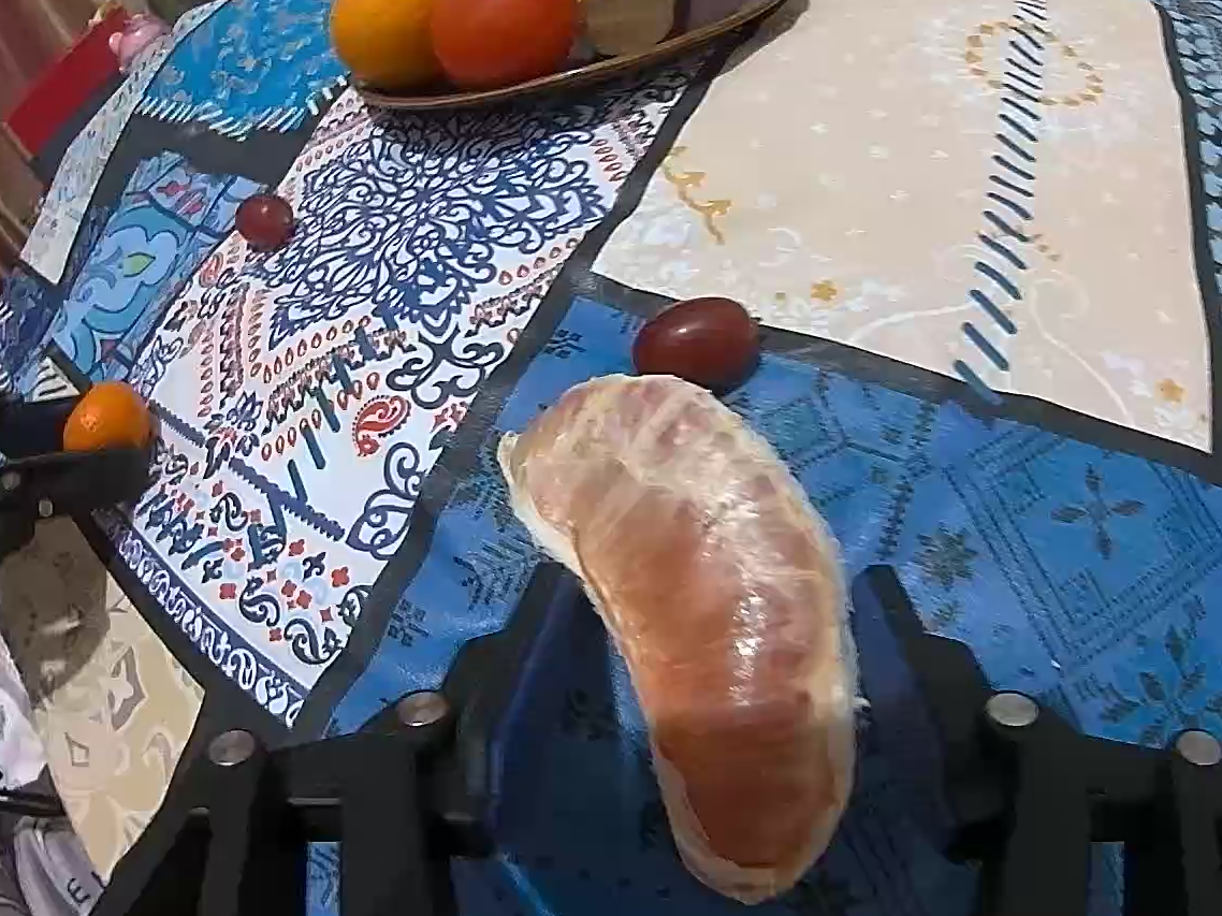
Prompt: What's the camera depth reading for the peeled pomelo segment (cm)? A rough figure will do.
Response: 10 cm

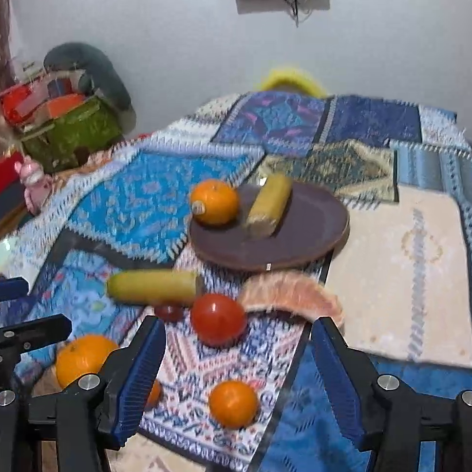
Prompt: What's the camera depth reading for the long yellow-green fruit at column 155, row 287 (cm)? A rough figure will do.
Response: 30 cm

